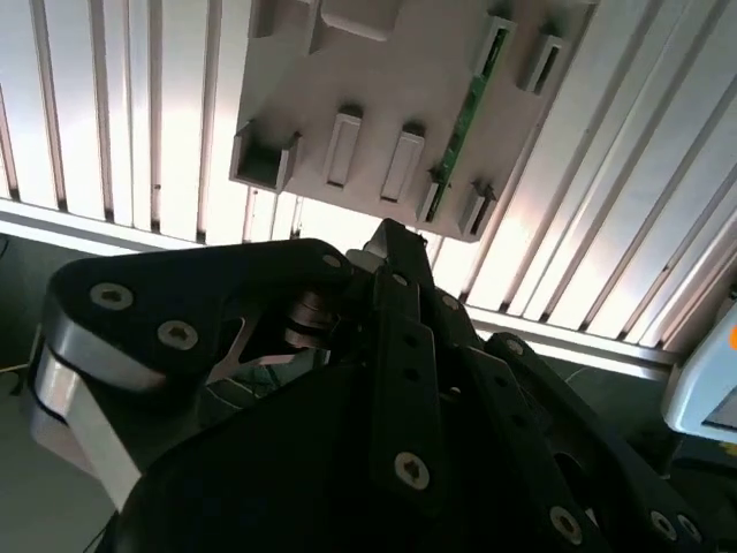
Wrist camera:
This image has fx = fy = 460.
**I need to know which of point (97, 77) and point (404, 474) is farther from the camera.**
Point (97, 77).

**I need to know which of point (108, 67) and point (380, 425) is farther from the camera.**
Point (108, 67).

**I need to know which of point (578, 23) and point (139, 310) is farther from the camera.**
Point (578, 23).

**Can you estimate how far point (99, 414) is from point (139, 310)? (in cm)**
1.7 cm.

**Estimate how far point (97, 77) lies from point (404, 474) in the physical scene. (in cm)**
37.6 cm.

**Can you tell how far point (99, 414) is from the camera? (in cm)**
6.8 cm.

